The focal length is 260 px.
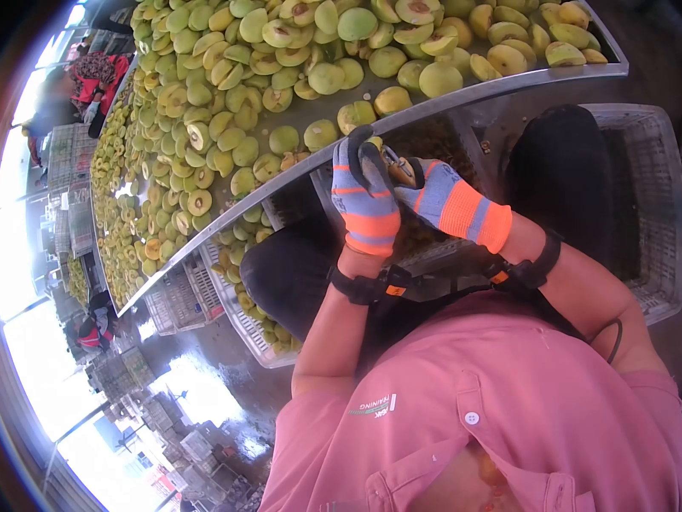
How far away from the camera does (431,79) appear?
11.03 inches

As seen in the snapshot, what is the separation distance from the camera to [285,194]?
0.69 meters

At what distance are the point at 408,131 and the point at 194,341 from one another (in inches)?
75.36

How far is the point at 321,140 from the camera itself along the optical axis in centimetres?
38.6

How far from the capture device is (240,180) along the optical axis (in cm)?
47.7

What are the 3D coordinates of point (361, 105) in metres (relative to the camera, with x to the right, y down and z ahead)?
(0.024, -0.225, 0.345)

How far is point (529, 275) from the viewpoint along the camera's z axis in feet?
0.74

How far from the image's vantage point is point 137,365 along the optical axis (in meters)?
2.65

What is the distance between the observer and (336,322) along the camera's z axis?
1.098ft

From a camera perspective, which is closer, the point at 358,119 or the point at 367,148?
the point at 367,148

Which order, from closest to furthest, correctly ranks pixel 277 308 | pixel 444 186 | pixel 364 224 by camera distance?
pixel 444 186
pixel 364 224
pixel 277 308

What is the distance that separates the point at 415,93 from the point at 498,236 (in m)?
0.25

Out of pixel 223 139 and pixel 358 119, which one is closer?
pixel 358 119

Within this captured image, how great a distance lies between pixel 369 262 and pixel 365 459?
0.22 metres

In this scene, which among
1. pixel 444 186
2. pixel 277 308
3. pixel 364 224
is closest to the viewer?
pixel 444 186

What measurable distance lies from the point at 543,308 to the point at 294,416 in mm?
352

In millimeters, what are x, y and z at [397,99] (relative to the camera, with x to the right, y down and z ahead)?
(73, -224, 318)

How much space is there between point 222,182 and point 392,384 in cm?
54.6

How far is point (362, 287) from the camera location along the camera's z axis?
0.32 metres

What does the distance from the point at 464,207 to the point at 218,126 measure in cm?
44.7

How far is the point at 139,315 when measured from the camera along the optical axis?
235.2 cm

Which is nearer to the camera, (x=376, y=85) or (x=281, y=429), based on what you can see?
(x=281, y=429)

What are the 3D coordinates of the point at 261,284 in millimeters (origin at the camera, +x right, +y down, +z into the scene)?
(-122, 42, 388)
